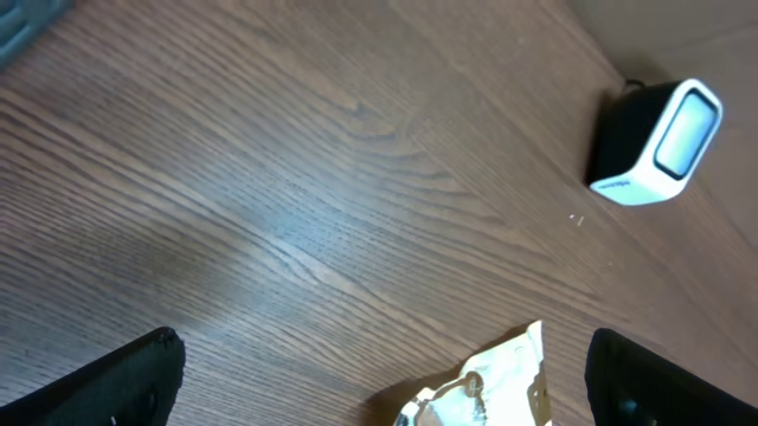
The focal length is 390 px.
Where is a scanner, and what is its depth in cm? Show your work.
Position in the image: (660, 141)
Edges: (615, 202), (682, 82)
Size in pixels = √((682 − 615)² + (202 − 82)²) = 137 px
Physical size ≈ 13.8 cm
Depth = focal length × physical size ÷ size in pixels = 390 × 13.8 ÷ 137 = 39.3 cm
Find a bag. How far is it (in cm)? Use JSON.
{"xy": [498, 385], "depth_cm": 35.0}
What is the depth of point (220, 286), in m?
0.26
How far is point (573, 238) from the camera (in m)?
0.43
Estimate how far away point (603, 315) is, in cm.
45.6
